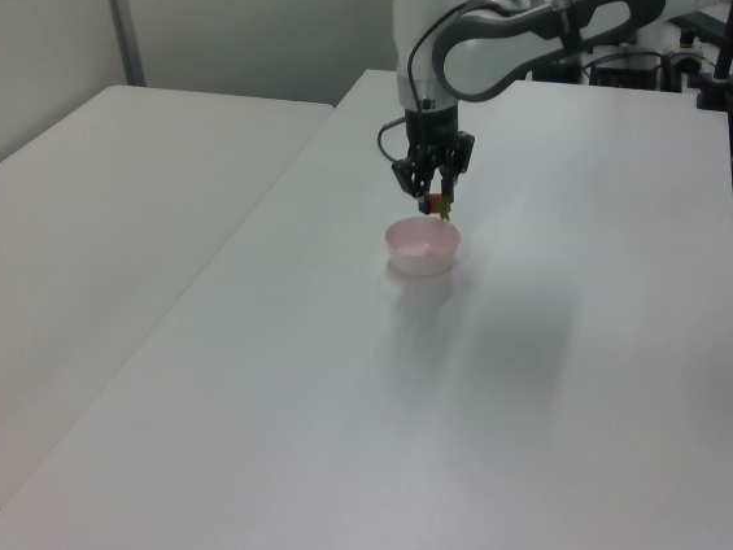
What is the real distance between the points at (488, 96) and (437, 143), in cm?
16.5
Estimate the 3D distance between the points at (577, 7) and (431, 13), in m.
0.195
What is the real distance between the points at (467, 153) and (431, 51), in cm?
20.8
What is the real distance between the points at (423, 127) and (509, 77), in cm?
19.3
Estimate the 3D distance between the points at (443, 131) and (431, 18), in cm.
16.4
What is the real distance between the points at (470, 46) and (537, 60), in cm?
7.8
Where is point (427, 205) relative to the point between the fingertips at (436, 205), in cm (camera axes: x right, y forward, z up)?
-1.8, -2.7, -0.3
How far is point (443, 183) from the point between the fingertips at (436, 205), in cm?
3.5
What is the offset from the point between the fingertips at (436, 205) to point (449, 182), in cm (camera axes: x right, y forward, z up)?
1.7, -2.0, 3.3
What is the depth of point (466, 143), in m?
1.169
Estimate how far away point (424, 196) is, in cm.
118.0
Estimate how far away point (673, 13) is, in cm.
86.0
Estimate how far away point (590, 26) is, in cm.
86.1
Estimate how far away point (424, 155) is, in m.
1.133
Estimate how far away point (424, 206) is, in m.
1.191
